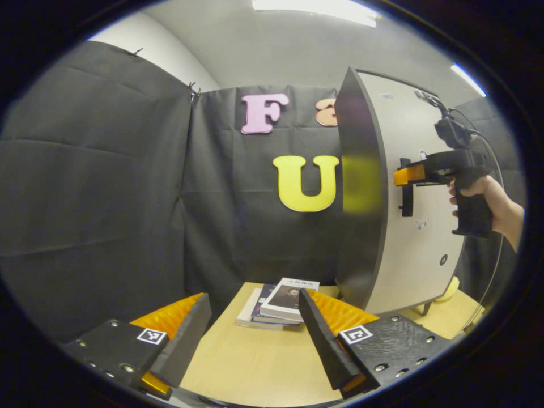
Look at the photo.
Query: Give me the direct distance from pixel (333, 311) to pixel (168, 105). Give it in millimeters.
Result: 1173
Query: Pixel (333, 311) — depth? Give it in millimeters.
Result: 102
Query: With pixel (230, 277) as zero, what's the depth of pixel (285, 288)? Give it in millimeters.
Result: -232
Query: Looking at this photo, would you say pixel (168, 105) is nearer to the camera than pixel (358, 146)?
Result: No.
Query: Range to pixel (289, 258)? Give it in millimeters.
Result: 893
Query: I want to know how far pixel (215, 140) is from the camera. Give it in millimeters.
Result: 935
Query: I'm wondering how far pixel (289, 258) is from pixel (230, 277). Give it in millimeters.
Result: 344
